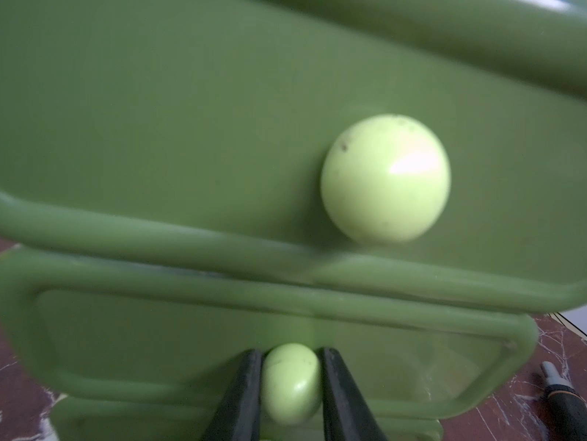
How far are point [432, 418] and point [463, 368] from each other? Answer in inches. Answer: Approx. 1.4 inches
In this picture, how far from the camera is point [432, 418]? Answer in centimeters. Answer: Approx. 11.9 centimeters
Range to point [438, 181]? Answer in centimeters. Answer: Approx. 5.2 centimeters
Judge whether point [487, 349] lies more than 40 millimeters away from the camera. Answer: Yes
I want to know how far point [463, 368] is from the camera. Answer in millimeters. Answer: Approx. 104 millimeters
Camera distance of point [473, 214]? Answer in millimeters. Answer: Approx. 69 millimeters
